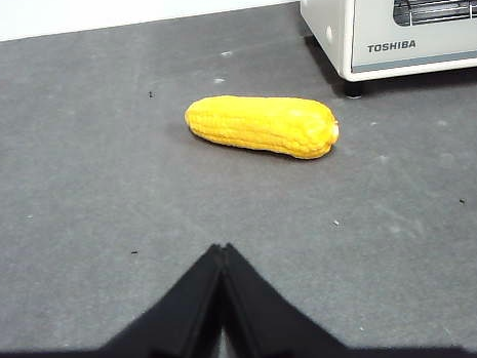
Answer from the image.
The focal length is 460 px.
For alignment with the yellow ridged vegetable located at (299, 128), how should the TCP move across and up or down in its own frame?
right: 5.8 cm and down: 2.5 cm

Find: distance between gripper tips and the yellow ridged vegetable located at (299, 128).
24.1 cm

